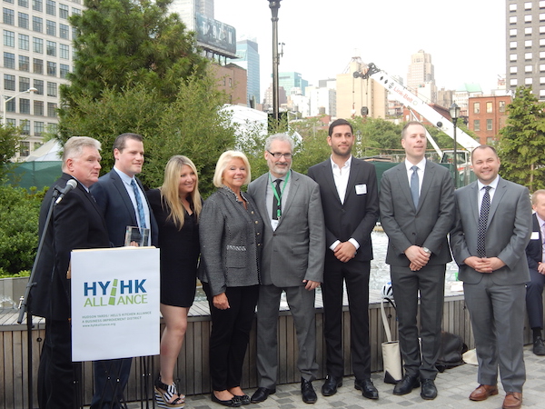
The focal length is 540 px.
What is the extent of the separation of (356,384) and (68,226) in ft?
9.21

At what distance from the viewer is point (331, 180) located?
4.71 metres

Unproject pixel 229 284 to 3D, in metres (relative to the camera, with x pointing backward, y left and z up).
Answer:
(-4.23, 0.34, -0.63)

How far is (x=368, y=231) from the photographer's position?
14.9ft

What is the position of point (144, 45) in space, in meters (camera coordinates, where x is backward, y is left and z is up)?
(-14.25, 3.39, 4.21)

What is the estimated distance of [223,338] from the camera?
4.36m

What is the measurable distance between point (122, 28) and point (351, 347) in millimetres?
12140

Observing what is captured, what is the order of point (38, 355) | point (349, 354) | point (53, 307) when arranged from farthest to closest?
point (349, 354)
point (38, 355)
point (53, 307)

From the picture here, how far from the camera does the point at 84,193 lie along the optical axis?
11.6 feet

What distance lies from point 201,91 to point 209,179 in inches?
81.2

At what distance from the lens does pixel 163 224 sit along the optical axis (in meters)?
4.13

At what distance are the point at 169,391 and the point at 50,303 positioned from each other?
134cm

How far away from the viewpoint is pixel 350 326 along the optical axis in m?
5.00

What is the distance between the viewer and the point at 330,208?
466 centimetres

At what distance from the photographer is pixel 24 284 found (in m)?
6.63

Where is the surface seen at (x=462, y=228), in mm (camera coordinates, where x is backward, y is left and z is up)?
(-4605, -1633, -207)

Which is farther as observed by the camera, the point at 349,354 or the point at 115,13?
the point at 115,13

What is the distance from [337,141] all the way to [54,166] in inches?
683

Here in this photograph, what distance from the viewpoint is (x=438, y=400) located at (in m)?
4.42

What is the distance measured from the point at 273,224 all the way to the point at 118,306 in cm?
166

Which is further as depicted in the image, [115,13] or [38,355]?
[115,13]

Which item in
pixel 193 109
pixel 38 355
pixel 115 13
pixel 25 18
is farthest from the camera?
pixel 25 18
